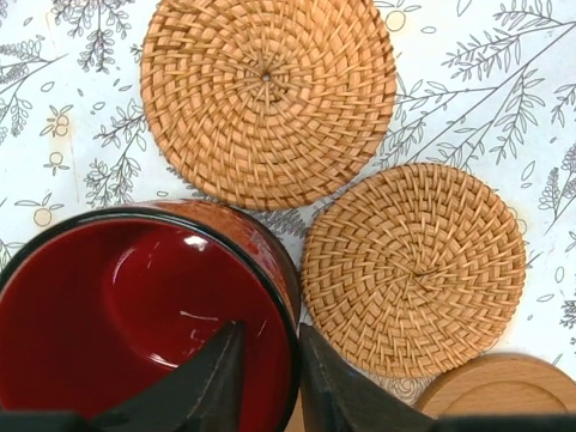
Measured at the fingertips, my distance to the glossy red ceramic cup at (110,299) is 7.2 cm.
